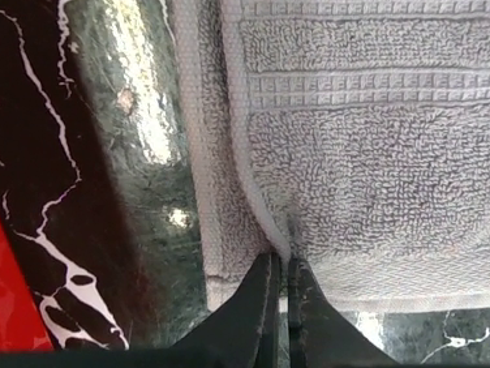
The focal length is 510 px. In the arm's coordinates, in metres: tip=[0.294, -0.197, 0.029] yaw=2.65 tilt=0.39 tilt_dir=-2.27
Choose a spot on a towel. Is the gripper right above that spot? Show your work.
Towel: at (445, 85)
Going straight down, the gripper lands at: (284, 257)
Gap right in the image ~ 0.043 m
Gap up in the image ~ 0.053 m
Image right, in the arm's axes = (cos(yaw), sin(yaw)) = (cos(2.65), sin(2.65)) = (-0.882, 0.472)
Image up, in the arm's axes = (-sin(yaw), cos(yaw)) = (-0.472, -0.882)
Move = gap right * image right + gap up * image up = 0.043 * (-0.882, 0.472) + 0.053 * (-0.472, -0.882) = (-0.063, -0.026) m
New position = tip + move = (0.294, -0.197) + (-0.063, -0.026) = (0.231, -0.223) m
Length of the move = sqrt((-0.063)**2 + (-0.026)**2) = 0.068 m
Lined up (within 0.02 m)? 0.068 >= 0.02, so no
